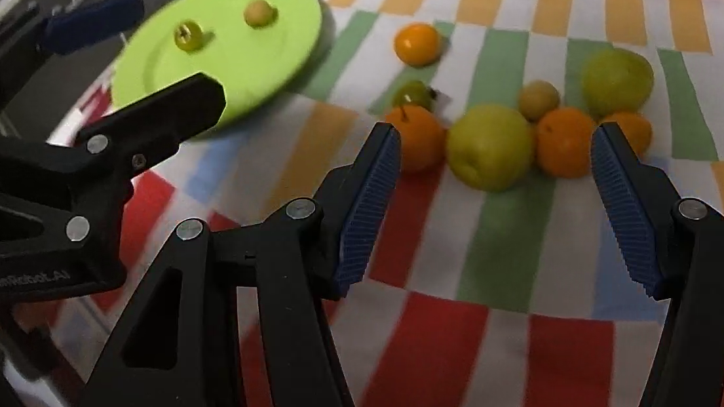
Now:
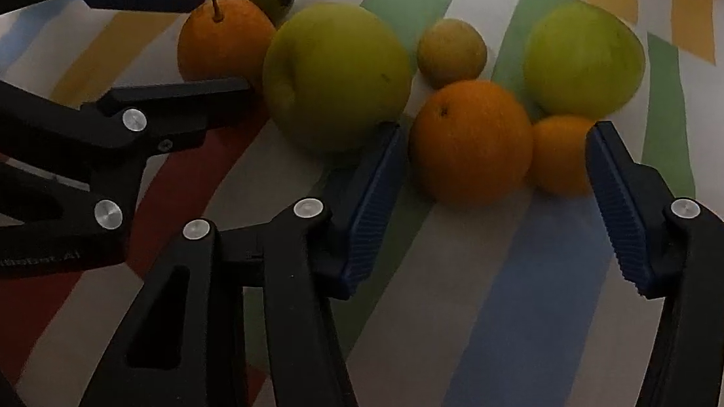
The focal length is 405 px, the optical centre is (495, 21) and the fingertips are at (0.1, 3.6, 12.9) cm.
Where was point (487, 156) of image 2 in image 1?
[577, 144]
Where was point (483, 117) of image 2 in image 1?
[568, 126]
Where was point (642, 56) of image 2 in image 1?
[650, 68]
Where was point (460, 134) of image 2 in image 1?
[561, 138]
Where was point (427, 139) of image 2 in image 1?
[544, 146]
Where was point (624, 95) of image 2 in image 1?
[644, 94]
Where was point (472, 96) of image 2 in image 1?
[559, 117]
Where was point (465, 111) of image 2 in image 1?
[559, 125]
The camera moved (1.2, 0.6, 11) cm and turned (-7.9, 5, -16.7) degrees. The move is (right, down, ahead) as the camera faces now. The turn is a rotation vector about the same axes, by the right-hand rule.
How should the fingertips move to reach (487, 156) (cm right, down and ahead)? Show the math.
Same point in image 1: (577, 144)
Lens distortion: too large to triangulate
Depth: about 11.6 cm
Right of the camera = (x - centre x) * depth / focal length = (487 - 495) * 11.6 / 405 = -0.2 cm
Down from the camera = (y - centre y) * depth / focal length = (156 - 21) * 11.6 / 405 = 3.9 cm
Offset = (right, down, depth) - fingertips = (-0.2, 3.9, 11.6) - (0.1, 3.6, 12.9) = (-0.3, 0.3, -1.3) cm
Would the fingertips close on that exact spot? yes
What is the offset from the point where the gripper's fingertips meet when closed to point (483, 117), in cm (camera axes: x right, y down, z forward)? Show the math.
Same point in image 1: (568, 126)
Lens distortion: too large to triangulate
Depth: about 12.1 cm
Right of the camera = (x - centre x) * depth / focal length = (483 - 495) * 12.1 / 405 = -0.4 cm
Down from the camera = (y - centre y) * depth / focal length = (117 - 21) * 12.1 / 405 = 2.9 cm
Offset = (right, down, depth) - fingertips = (-0.4, 2.9, 12.1) - (0.1, 3.6, 12.9) = (-0.5, -0.7, -0.8) cm
Would the fingertips close on that exact spot? yes
